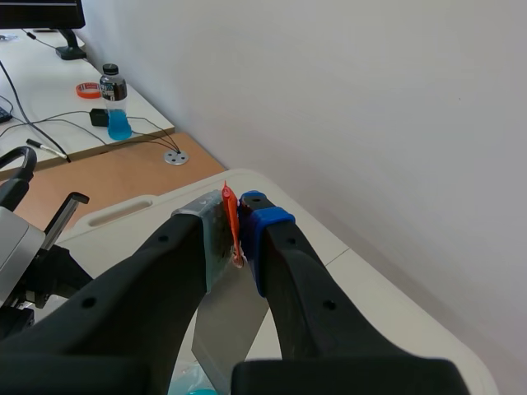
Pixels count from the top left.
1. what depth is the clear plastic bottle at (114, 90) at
About 881 millimeters from the camera.
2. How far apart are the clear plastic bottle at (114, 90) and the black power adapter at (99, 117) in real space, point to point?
Around 155 millimeters.
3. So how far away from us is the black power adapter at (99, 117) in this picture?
Roughly 991 millimeters from the viewpoint.
